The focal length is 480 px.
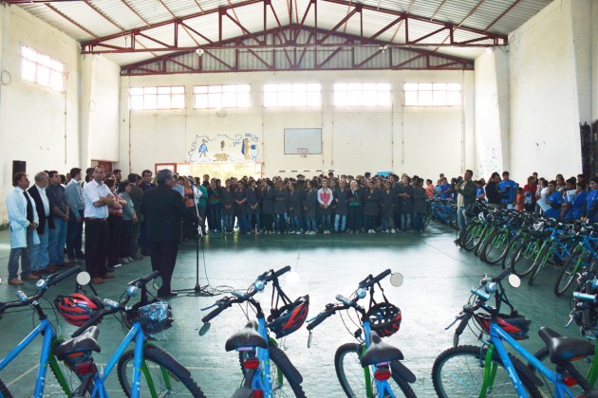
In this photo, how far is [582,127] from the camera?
12.8 m

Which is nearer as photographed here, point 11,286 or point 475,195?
point 11,286

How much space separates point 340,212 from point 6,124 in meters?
10.1

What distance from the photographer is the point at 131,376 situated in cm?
307

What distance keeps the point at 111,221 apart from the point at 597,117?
11990 mm

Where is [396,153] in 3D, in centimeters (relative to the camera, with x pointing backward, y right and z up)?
(-2148, 435, 206)

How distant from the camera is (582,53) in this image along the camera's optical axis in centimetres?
1286

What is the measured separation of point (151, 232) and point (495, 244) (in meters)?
5.88

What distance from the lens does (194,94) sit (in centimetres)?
2183

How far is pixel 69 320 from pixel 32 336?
1.14 ft

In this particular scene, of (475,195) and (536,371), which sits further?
(475,195)

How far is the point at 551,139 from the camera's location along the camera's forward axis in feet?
48.2

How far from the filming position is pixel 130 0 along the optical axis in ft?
51.2

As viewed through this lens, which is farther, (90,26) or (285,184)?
(90,26)

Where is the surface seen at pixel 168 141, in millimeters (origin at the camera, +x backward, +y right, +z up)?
(-21906, -5956, 2621)

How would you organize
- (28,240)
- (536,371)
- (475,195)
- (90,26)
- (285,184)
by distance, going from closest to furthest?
(536,371) < (28,240) < (475,195) < (285,184) < (90,26)

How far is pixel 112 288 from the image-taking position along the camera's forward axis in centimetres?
670

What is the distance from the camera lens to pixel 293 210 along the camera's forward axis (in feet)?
44.5

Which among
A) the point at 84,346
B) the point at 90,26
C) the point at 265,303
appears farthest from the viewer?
the point at 90,26

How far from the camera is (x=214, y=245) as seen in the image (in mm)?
11070

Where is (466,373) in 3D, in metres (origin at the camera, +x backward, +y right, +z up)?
(-3.10, 1.08, -1.13)

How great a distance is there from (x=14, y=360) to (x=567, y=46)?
580 inches

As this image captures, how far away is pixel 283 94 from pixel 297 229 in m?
9.77
